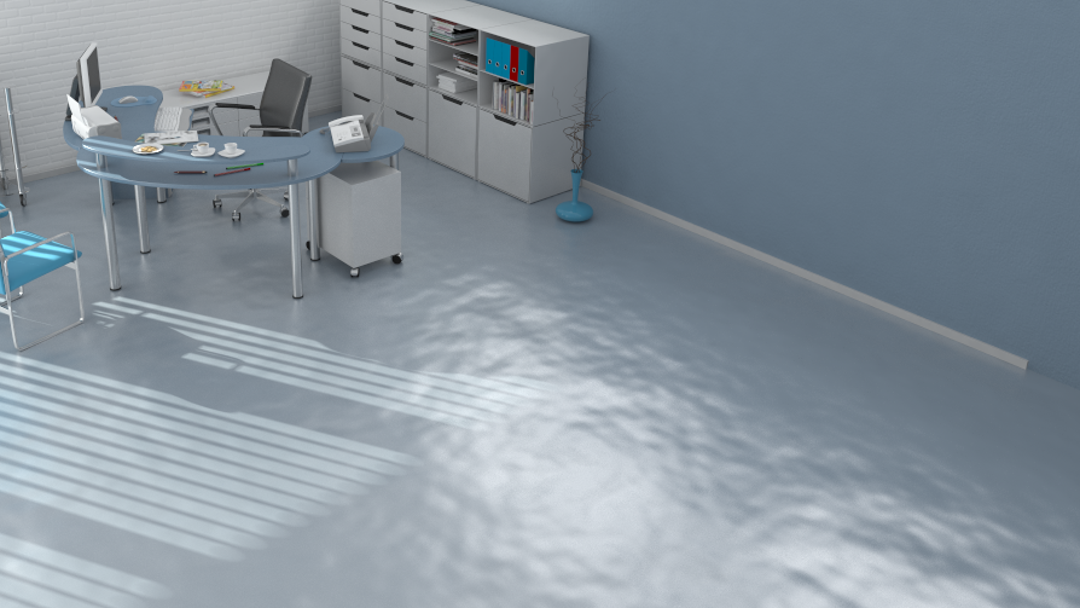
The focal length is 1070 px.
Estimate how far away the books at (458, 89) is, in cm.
811.7
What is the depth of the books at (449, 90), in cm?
812.2
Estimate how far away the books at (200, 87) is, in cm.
808.0
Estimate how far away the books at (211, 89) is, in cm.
810.6
